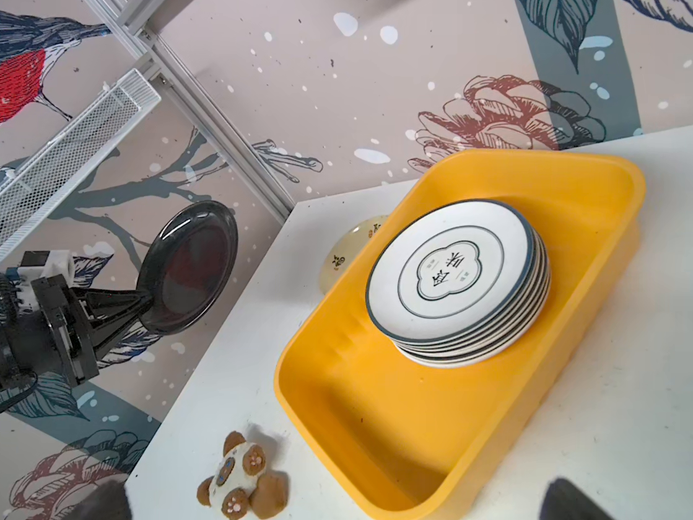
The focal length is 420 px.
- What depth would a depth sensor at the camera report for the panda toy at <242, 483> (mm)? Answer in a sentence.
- That's 442 mm.
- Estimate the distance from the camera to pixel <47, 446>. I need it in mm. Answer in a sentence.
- The depth is 608 mm.
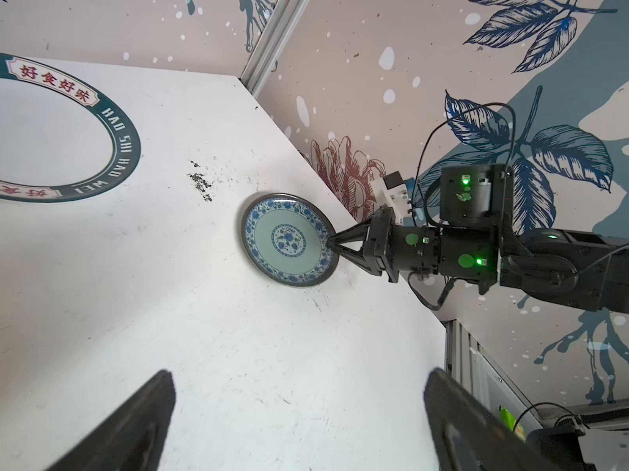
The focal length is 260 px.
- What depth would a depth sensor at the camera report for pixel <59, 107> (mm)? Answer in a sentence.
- That's 273 mm.
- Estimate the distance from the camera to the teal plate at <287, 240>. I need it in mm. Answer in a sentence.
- The depth is 406 mm.
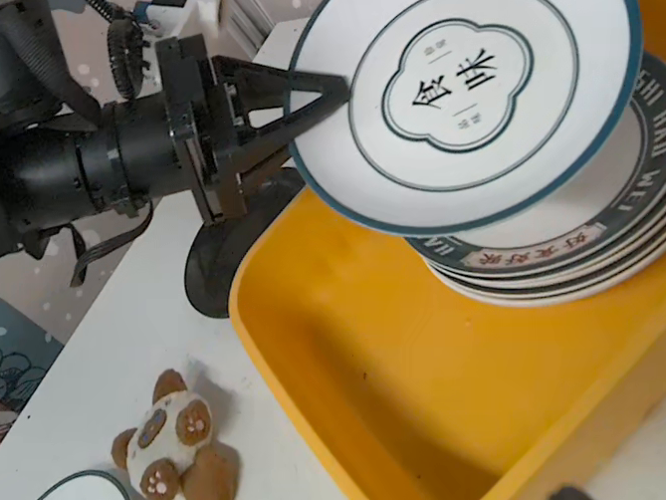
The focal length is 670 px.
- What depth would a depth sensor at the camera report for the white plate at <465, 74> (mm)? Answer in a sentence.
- That's 375 mm.
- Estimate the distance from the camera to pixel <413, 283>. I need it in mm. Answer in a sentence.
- The depth is 497 mm.
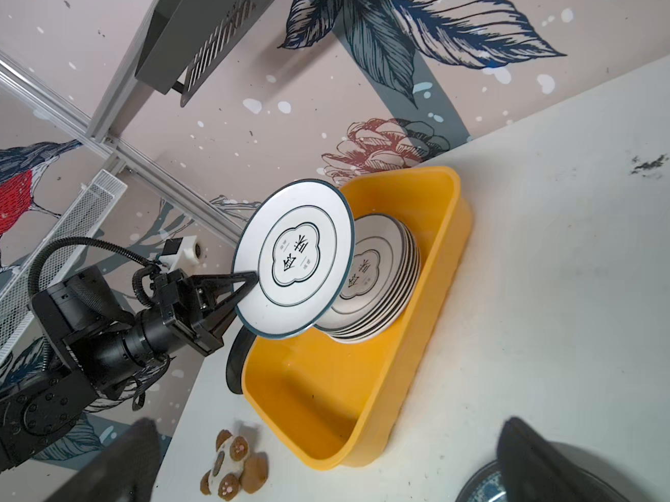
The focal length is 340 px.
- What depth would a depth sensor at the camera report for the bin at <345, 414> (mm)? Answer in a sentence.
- That's 430 mm.
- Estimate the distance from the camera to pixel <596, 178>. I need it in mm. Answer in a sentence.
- The depth is 365 mm.
